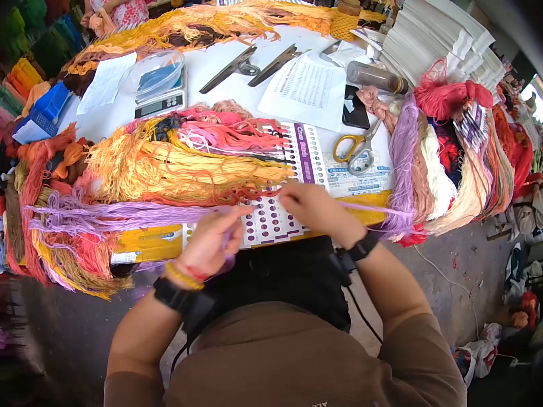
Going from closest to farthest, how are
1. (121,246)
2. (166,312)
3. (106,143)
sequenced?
1. (166,312)
2. (121,246)
3. (106,143)

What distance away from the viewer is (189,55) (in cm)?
56.2

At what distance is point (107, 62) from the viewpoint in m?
0.518

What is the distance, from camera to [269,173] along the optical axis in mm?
399

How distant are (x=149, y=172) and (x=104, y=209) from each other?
14.5cm

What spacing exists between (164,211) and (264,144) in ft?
0.811

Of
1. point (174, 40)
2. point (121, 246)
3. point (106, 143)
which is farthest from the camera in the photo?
point (174, 40)

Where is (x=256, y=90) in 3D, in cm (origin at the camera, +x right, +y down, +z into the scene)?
(-3.8, -30.1, 50.0)

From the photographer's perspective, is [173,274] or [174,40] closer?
[173,274]

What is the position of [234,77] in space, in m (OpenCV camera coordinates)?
(-0.101, -0.360, 0.512)

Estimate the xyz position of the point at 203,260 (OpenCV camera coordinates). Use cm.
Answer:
(-9.3, 7.8, 26.9)

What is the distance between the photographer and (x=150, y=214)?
366 millimetres

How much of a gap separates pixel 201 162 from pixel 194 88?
27.9cm

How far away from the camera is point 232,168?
39.1 cm

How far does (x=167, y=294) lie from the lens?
23.7 centimetres

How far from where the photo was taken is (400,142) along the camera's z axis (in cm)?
44.5

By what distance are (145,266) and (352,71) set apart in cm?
81.9

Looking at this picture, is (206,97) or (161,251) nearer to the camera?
(161,251)

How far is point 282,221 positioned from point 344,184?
163 mm

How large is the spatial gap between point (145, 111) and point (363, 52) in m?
0.790

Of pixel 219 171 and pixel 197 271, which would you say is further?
pixel 219 171

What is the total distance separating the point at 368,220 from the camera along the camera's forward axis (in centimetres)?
40.3

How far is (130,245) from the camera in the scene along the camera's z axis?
0.355 meters
